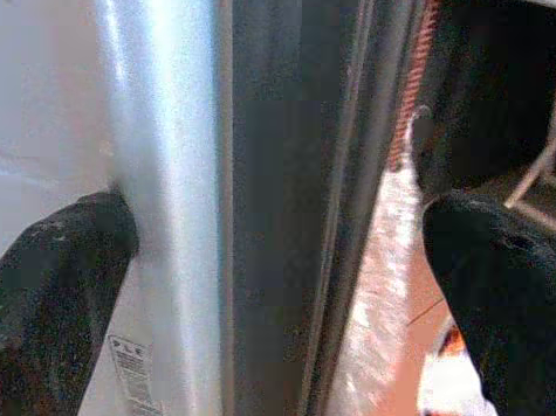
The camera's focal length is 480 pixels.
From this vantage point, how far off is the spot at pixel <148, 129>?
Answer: 88 mm
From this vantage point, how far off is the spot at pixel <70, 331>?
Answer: 70 mm
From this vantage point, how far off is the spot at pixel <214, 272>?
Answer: 115 mm
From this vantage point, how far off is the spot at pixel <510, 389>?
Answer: 76 mm
